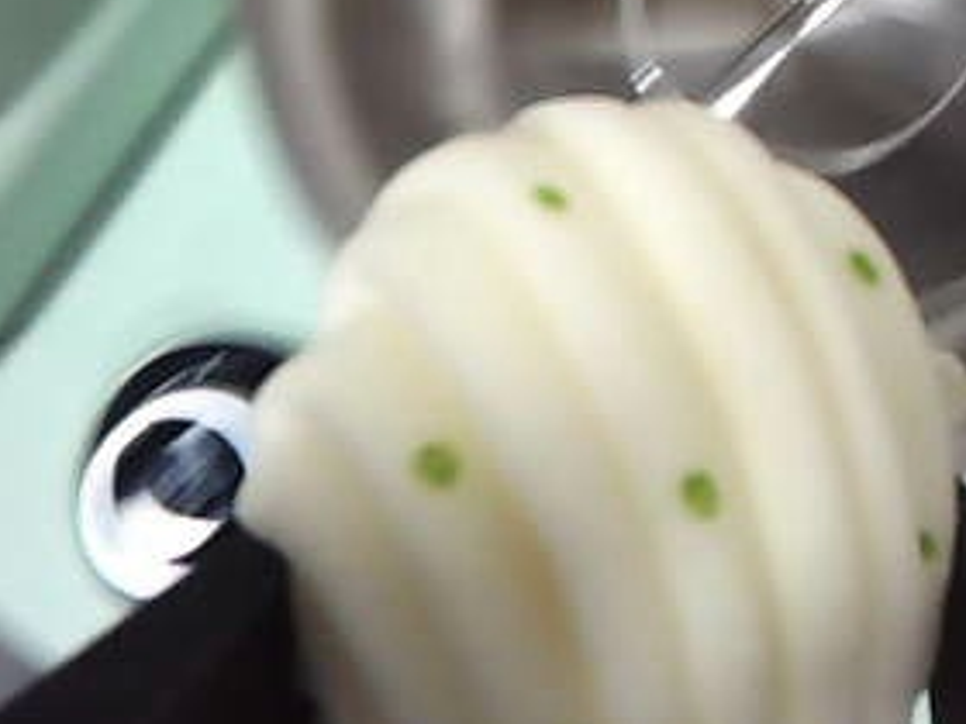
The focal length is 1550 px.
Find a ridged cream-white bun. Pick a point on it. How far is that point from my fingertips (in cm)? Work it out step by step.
Where the fingertips would meet: pixel (633, 533), depth ≈ 12.3 cm
Ridged cream-white bun: pixel (605, 474), depth ≈ 9.4 cm
Forward = object depth - fingertip depth = 9.4 - 12.3 = -2.9 cm
Right of the fingertips ≈ -0.2 cm
Down from the fingertips ≈ -1.1 cm
Distance = √(forward² + right² + down²) = √((-2.9)² + (-0.2)² + (-1.1)²) = 3.1 cm
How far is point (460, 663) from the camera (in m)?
0.094
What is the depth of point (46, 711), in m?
0.086
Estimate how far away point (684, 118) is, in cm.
10.8
